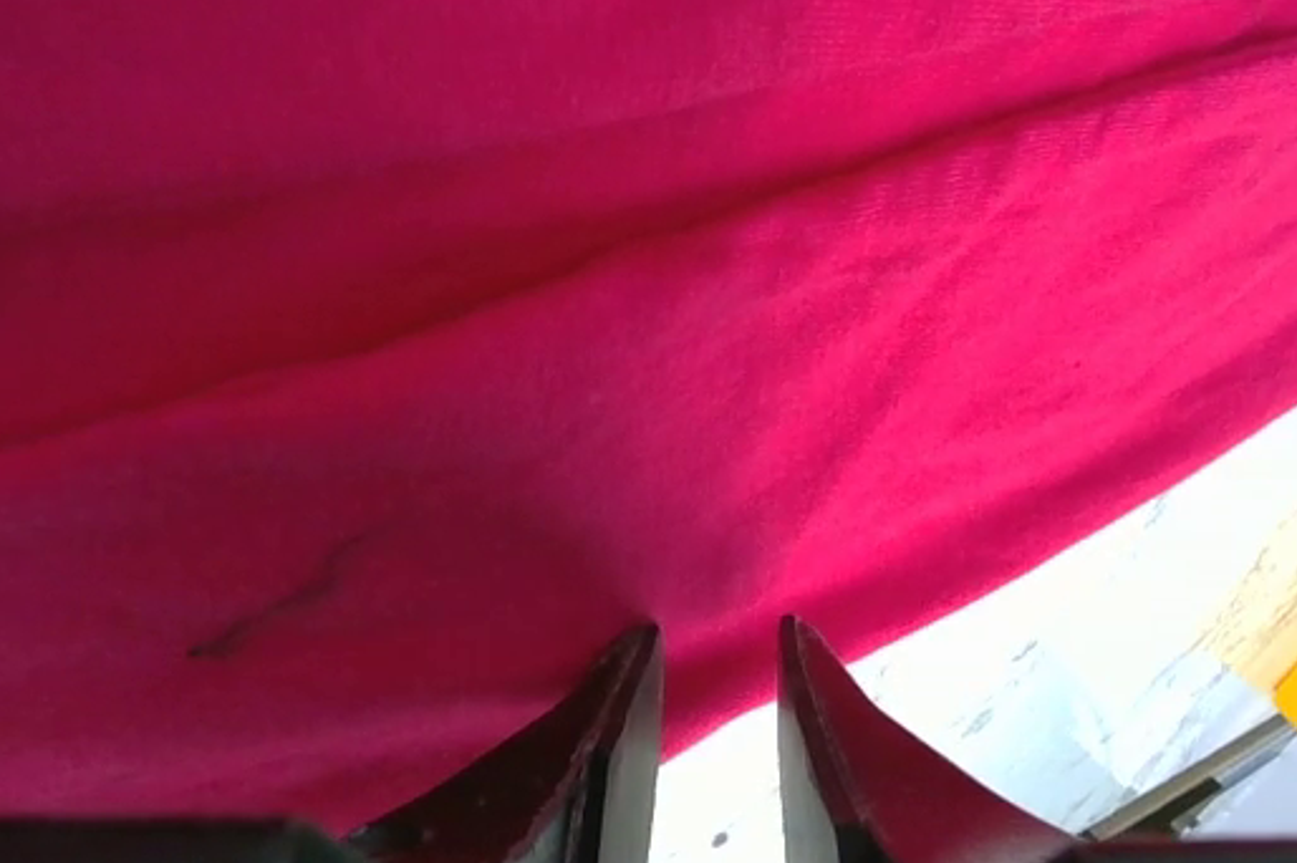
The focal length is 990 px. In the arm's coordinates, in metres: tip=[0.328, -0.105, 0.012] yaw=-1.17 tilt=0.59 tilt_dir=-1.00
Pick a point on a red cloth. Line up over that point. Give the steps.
Red cloth: pixel (412, 304)
Where the gripper would land: (688, 622)
Gap right in the picture: about -0.027 m
Gap up in the picture: about 0.066 m
Picture right, in the arm's axes = (cos(yaw), sin(yaw)) = (cos(-1.17), sin(-1.17)) = (0.390, -0.921)
Picture up, in the arm's axes = (-sin(yaw), cos(yaw)) = (0.921, 0.390)
Move = gap right * picture right + gap up * picture up = -0.027 * (0.390, -0.921) + 0.066 * (0.921, 0.390) = (0.050, 0.051) m
Goal = tip + move = (0.328, -0.105) + (0.050, 0.051) = (0.378, -0.054) m
Length of the move = sqrt(0.050^2 + 0.051^2) = 0.071 m
Lined up before the move (within 0.02 m)? 0.071 >= 0.02, so no
